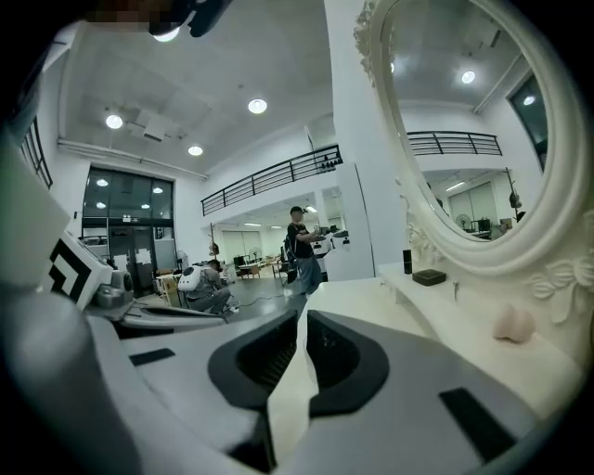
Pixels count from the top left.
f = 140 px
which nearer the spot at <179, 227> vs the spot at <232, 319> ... The spot at <232, 319>.
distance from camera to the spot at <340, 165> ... 1.61 meters.
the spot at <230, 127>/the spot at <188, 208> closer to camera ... The spot at <230, 127>.
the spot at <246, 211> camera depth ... 4.45 meters.
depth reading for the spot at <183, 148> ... 3.80 meters.
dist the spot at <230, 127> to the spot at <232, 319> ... 5.35 meters.
